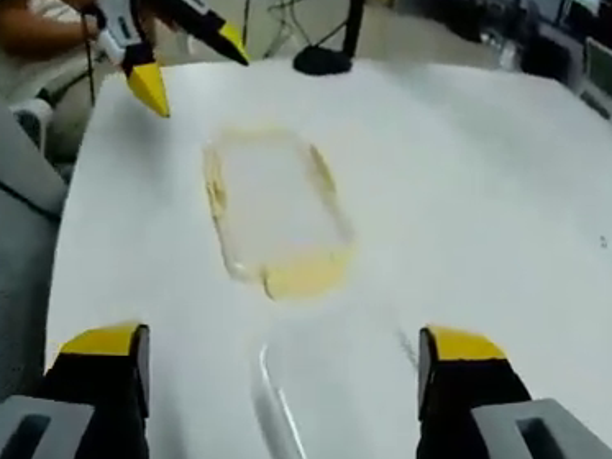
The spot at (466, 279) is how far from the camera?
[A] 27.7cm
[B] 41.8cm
A
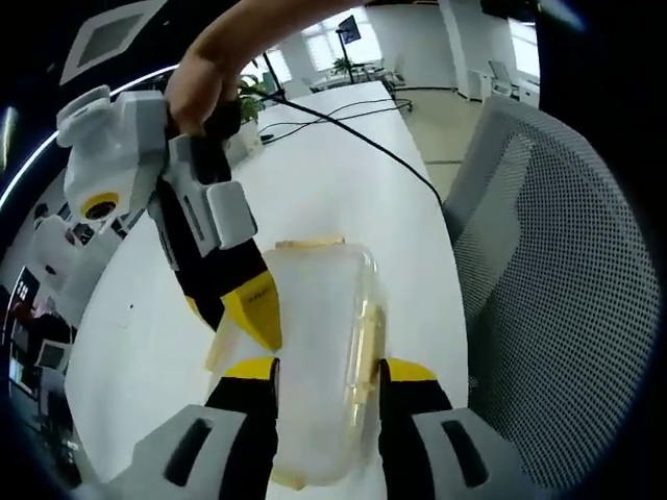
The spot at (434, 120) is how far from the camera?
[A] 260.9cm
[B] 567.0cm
A
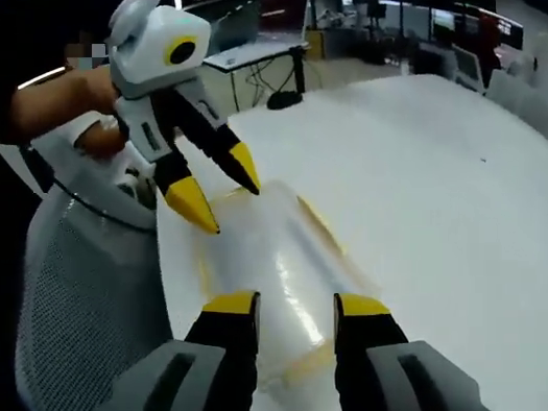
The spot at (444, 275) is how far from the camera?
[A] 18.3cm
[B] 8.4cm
A
